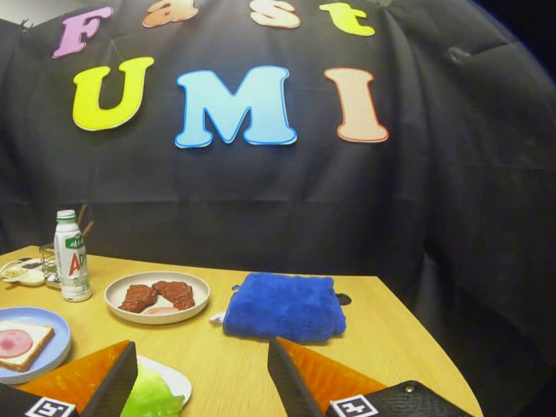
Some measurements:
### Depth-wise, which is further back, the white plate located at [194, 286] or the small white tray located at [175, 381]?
I think the white plate.

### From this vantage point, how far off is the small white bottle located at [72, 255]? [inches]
Somewhere near 14.8 in.

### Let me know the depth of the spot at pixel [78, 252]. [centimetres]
Looks like 39.1 cm.

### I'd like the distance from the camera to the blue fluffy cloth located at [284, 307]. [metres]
Approximately 0.362 m.

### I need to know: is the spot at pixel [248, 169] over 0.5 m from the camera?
Yes

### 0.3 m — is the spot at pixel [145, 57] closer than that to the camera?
No

